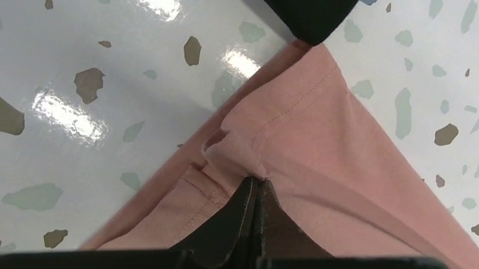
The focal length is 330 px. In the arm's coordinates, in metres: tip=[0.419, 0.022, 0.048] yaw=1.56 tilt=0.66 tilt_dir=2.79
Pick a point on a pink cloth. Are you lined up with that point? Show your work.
Pink cloth: pixel (294, 129)
Spot straight below the gripper: (248, 168)
Error right in the image ~ 0.027 m
Error up in the image ~ 0.018 m
Image right, in the arm's axes = (cos(yaw), sin(yaw)) = (cos(1.56), sin(1.56)) = (0.011, 1.000)
Image up, in the arm's axes = (-sin(yaw), cos(yaw)) = (-1.000, 0.011)
Move = error right * image right + error up * image up = 0.027 * (0.011, 1.000) + 0.018 * (-1.000, 0.011) = (-0.018, 0.027) m
Target = tip + move = (0.419, 0.022) + (-0.018, 0.027) = (0.401, 0.049) m
Distance to move = sqrt((-0.018)**2 + 0.027**2) = 0.032 m
Lined up (within 0.02 m)? 0.032 >= 0.02, so no
